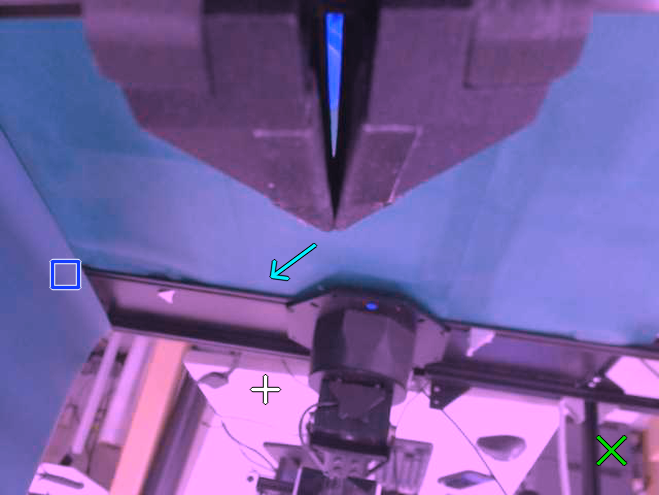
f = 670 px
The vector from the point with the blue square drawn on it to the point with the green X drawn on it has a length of 100.1 inches.
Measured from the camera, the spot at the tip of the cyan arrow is 30.8 inches away.
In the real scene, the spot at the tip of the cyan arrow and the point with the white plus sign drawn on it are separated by 17.2 inches, point to point.
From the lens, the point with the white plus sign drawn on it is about 45.6 inches away.
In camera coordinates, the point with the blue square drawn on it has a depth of 31.4 inches.
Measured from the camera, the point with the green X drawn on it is 107.1 inches away.
